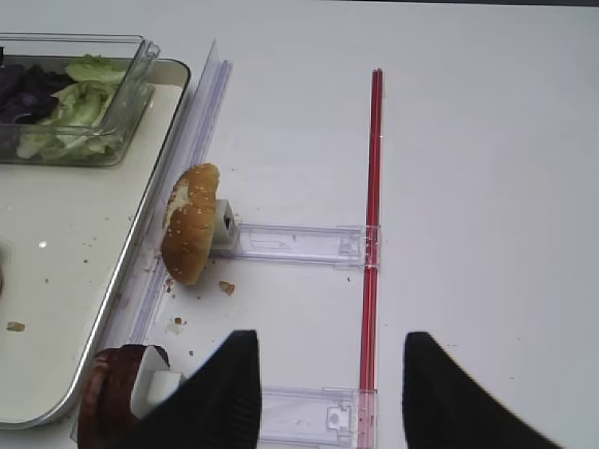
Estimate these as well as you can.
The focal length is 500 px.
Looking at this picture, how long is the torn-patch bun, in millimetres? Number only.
83
